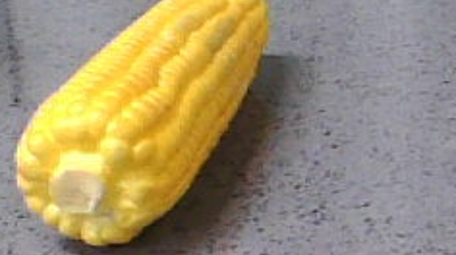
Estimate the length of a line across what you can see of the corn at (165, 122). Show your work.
Real size ≈ 4.5 cm
Edge pixels: (101, 52), (202, 161)
Apparent size = √((202 − 101)² + (161 − 52)²) = 149 px
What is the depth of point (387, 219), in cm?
28.9
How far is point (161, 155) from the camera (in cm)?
26.2
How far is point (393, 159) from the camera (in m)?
0.32
